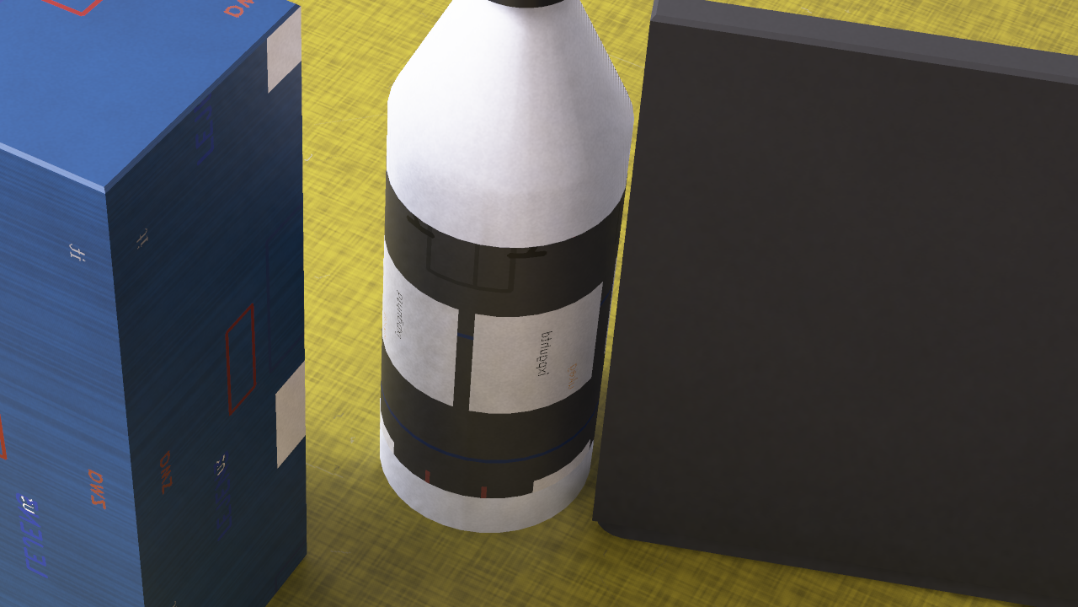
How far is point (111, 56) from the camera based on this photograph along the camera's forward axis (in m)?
0.46

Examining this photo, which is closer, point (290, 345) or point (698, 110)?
point (698, 110)

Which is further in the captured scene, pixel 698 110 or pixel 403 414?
pixel 403 414

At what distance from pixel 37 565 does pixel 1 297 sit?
0.09m

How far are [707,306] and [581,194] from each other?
0.04m

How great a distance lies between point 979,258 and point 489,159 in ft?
0.39

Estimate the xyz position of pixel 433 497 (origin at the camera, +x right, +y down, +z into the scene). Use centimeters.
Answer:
(-3.0, 5.4, 61.9)

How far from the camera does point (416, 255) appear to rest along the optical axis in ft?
1.84

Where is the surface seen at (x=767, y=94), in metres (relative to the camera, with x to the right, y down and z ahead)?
(0.048, -0.044, 0.466)

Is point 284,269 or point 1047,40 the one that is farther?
point 1047,40

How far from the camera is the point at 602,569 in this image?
61.8 cm

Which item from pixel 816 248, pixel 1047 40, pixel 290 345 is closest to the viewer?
pixel 816 248

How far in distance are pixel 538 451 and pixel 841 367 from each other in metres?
0.10

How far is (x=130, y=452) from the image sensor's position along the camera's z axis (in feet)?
1.60

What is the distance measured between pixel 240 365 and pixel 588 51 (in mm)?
112

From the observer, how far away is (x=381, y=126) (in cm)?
74.6

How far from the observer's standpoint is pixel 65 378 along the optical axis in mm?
482

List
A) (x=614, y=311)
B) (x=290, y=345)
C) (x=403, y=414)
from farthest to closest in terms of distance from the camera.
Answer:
(x=614, y=311) > (x=403, y=414) > (x=290, y=345)

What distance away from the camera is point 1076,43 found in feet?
2.64

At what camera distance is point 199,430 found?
0.52 metres

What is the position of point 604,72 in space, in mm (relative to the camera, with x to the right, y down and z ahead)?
(16, -56, 541)

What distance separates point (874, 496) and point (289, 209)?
6.99 inches

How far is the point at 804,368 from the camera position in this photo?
54.4cm
